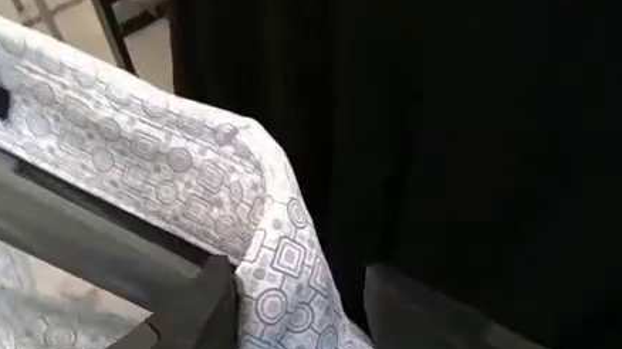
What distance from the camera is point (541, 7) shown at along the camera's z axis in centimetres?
23.3

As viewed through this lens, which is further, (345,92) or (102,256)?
(345,92)

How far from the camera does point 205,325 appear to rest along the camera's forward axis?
0.223ft

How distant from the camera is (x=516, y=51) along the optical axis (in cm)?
25.1

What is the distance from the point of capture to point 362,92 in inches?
13.30

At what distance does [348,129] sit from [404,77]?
73 mm

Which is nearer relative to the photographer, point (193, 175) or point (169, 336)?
point (169, 336)

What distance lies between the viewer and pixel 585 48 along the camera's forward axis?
227 mm

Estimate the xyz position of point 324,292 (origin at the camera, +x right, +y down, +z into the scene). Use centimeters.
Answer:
(0.3, 2.9, 11.2)

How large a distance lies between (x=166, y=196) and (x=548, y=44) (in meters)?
0.199

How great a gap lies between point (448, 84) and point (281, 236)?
21.5 centimetres

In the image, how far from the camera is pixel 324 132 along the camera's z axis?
39.2cm

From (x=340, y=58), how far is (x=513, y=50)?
11.7cm

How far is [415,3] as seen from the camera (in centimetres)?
27.3

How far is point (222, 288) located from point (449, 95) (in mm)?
242

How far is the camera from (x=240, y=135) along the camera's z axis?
123mm

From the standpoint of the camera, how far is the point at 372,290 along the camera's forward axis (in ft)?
0.331

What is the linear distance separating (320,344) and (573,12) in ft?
0.644

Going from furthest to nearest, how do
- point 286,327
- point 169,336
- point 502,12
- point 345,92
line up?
point 345,92
point 502,12
point 286,327
point 169,336

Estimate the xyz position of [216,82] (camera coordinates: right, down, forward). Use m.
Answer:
(-0.090, -0.086, 0.432)

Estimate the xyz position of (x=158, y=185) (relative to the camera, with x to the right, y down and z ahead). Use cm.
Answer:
(-4.7, 0.3, 13.8)

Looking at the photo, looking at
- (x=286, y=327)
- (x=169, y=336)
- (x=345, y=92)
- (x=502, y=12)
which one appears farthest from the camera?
(x=345, y=92)

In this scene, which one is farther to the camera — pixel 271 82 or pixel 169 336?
pixel 271 82
